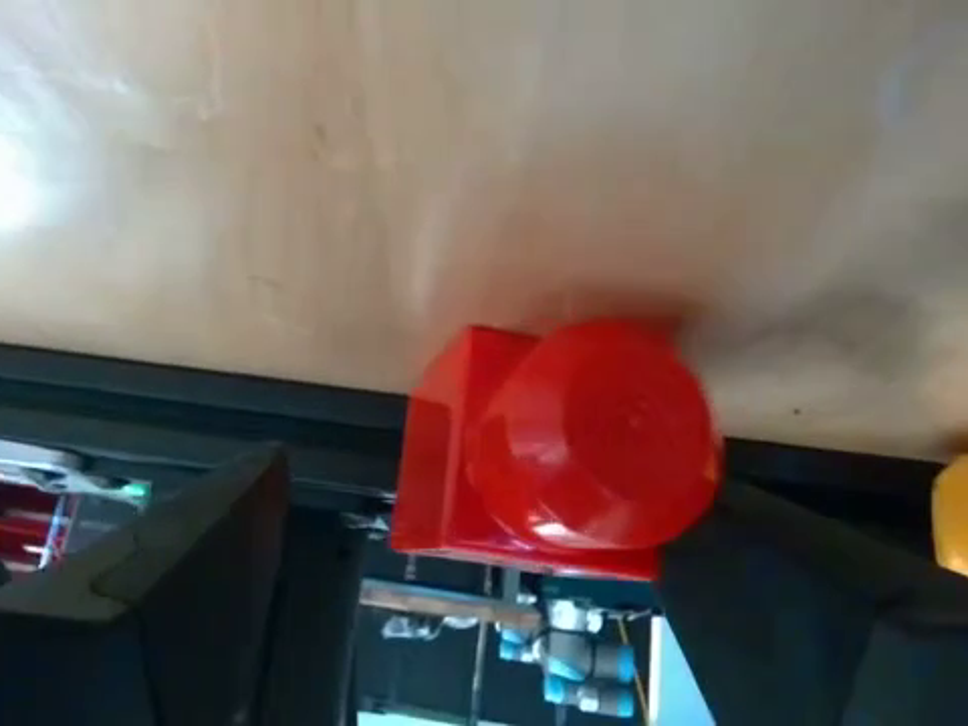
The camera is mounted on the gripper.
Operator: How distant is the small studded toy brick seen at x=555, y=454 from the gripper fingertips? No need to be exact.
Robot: About 4 cm straight-line.
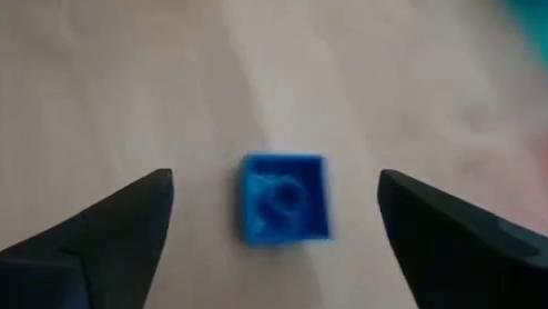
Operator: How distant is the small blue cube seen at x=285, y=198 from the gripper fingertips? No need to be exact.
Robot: About 3 cm straight-line.
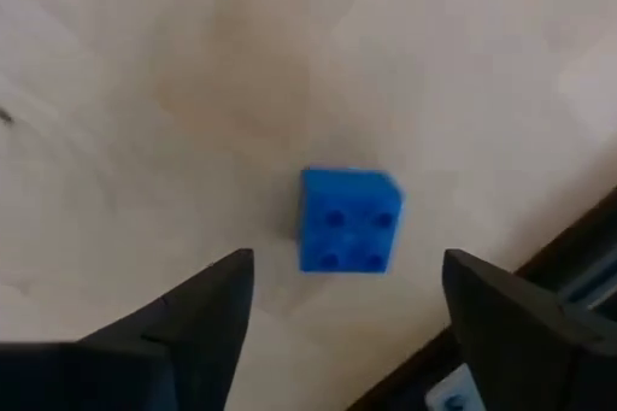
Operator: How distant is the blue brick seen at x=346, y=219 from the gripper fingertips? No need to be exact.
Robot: About 2 cm straight-line.
